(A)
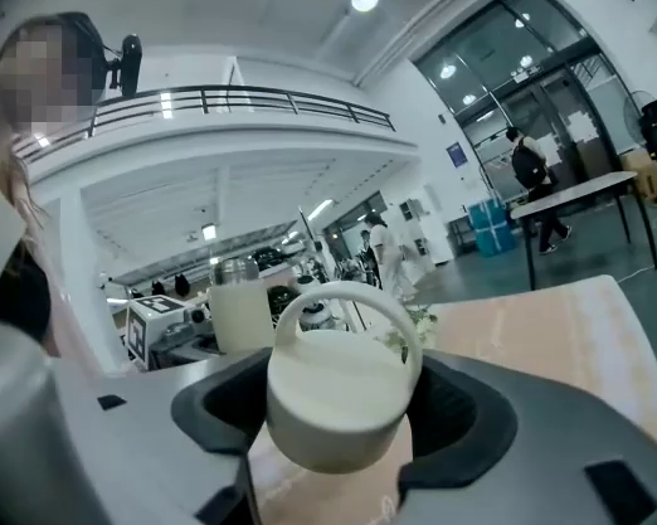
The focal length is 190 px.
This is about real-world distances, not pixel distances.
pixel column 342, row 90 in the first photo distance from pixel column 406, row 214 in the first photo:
3.30 meters
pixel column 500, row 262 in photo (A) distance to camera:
2.25 meters
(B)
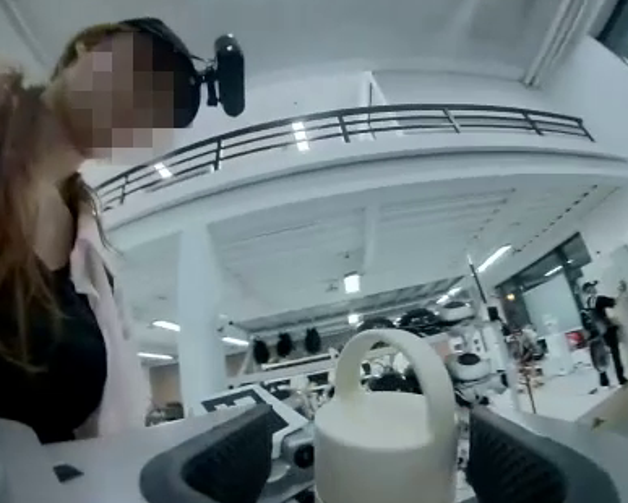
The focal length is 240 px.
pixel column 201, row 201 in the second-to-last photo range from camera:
2.57 meters
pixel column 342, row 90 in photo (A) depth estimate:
3.41 meters
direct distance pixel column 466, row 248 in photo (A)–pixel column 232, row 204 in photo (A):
4.78 meters
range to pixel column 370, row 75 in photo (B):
3.38 meters
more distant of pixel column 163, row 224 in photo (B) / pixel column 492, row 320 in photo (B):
pixel column 163, row 224 in photo (B)
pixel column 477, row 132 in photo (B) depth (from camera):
2.45 meters
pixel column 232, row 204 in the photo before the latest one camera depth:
3.08 meters
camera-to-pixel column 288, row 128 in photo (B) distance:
2.81 meters
